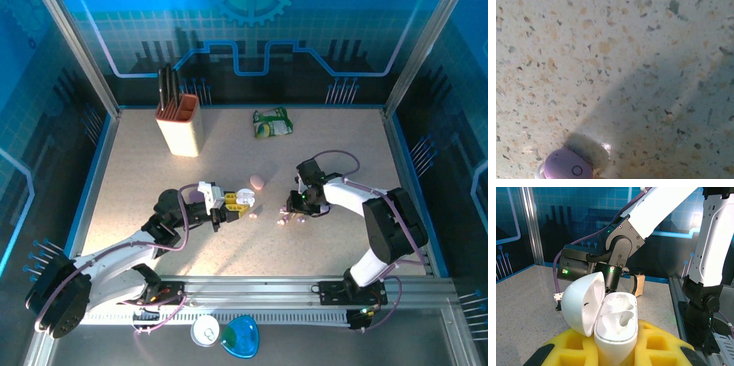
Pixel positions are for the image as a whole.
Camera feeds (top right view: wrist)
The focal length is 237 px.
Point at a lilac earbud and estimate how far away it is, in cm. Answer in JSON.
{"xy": [568, 170], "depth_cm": 9.2}
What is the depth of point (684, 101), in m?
0.08
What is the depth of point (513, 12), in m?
0.09
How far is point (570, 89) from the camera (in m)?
0.09
